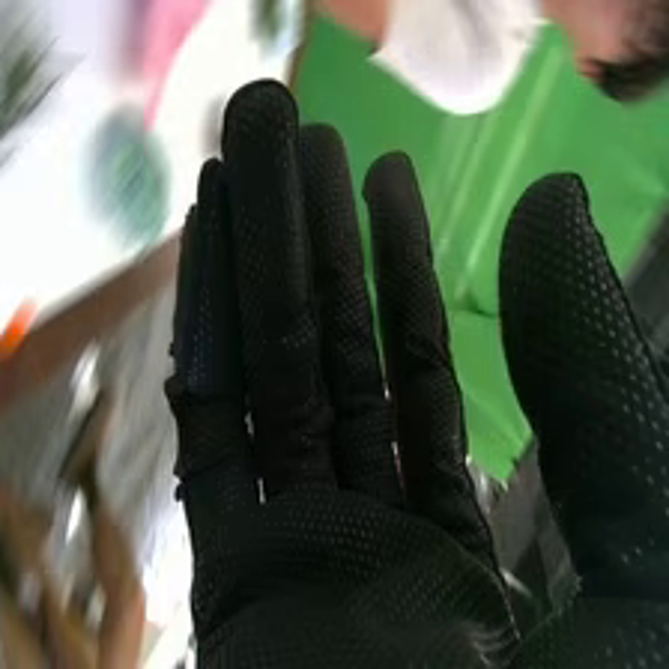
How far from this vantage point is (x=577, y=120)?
114.8 cm

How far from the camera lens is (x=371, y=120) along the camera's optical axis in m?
1.295

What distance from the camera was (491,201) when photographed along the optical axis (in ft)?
4.198

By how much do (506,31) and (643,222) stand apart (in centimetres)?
91.5

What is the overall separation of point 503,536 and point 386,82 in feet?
7.375

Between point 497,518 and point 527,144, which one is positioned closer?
point 527,144

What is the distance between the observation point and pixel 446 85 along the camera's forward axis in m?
0.699

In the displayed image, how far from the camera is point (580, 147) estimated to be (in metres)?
1.168

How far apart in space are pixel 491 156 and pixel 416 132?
276 millimetres

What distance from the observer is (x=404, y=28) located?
2.166ft

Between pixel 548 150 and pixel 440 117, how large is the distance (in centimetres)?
39.0

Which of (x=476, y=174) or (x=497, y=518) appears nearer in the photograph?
(x=476, y=174)

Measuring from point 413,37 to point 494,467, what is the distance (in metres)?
1.170

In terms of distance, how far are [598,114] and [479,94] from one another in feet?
2.388

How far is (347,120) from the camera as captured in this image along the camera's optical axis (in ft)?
4.324

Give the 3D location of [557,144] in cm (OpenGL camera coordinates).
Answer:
(78.1, 37.6, -119.2)

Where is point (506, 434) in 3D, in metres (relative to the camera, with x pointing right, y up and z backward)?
(0.718, -0.245, -1.432)

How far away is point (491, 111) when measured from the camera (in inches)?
46.56

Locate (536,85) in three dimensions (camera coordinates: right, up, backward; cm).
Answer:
(67.9, 47.6, -114.6)

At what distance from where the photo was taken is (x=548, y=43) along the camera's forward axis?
1.102 meters
